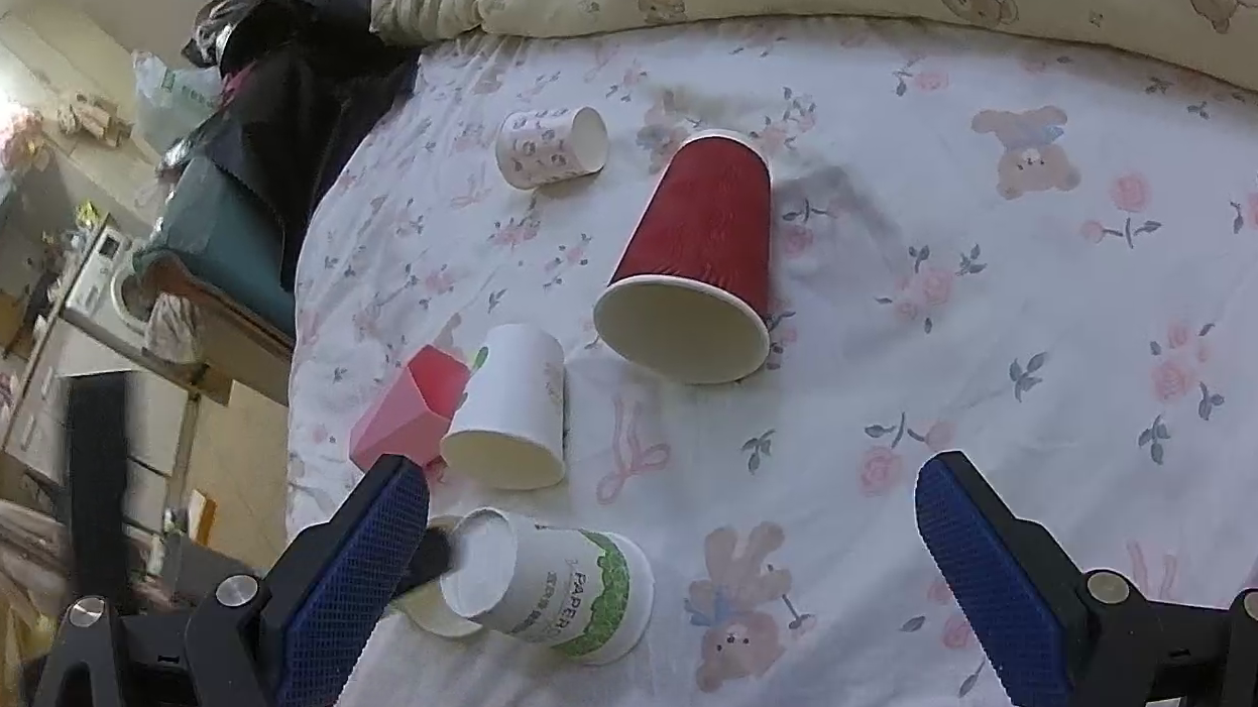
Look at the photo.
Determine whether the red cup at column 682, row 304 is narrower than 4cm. No.
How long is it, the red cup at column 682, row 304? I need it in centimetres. 12.8
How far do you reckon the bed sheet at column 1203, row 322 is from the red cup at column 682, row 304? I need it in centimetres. 23.1
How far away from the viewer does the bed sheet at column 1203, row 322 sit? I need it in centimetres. 18.3
